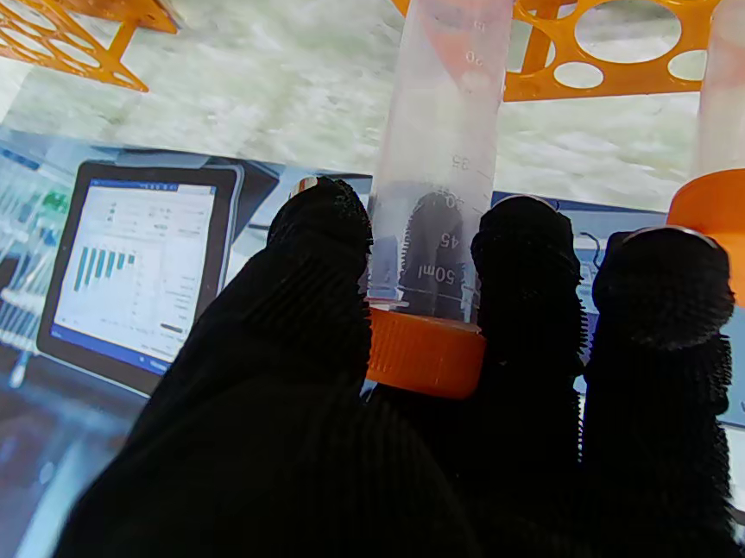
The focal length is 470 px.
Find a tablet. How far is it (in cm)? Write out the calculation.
Position in the image: (141, 261)
Edge pixels: (112, 380), (164, 169)
Size in the image = √((164 - 112)² + (380 - 169)²) = 217 px
Physical size ≈ 37.2 cm
Depth = focal length × physical size / size in the image = 470 × 37.2 / 217 = 80.6 cm
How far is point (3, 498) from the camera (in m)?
0.717
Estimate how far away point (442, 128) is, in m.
0.120
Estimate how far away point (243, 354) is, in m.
0.068
